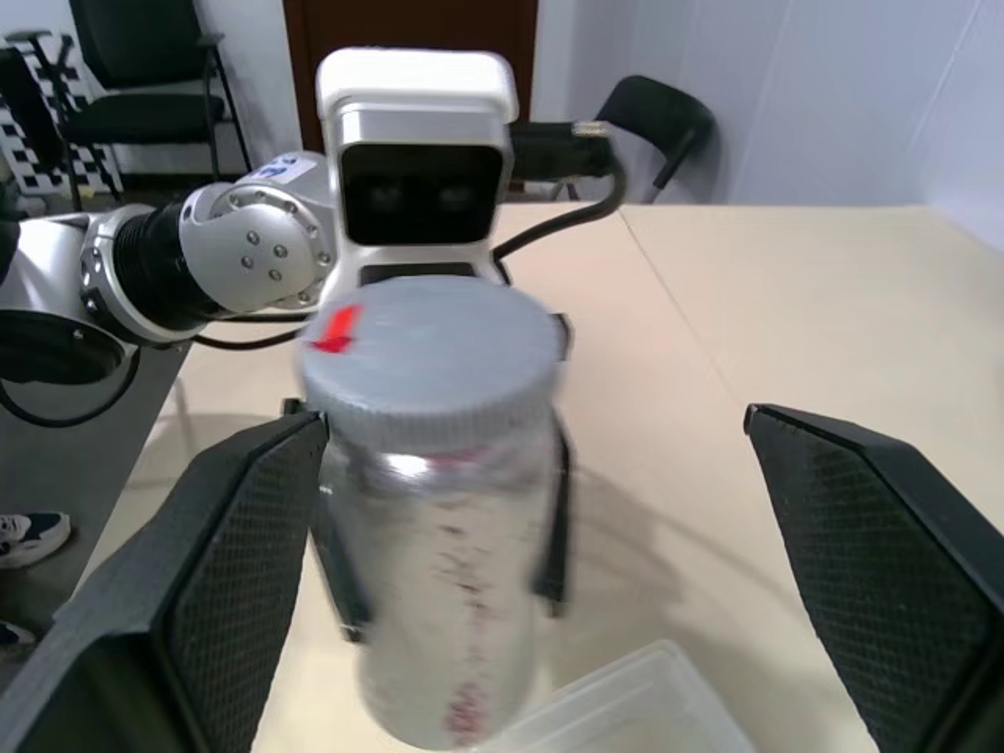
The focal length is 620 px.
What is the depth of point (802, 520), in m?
0.086
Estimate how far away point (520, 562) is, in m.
0.123
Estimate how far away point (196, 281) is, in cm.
26.4
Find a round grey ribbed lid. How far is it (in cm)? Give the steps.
Pixel: (419, 364)
Endpoints: (303, 373), (559, 355)
Size in pixels = sqrt((559 - 303)^2 + (373 - 355)^2) = 257 px
Actual size ≈ 4.5 cm
Depth = focal length * actual size / size in pixels = 620 * 4.5 / 257 = 10.9 cm
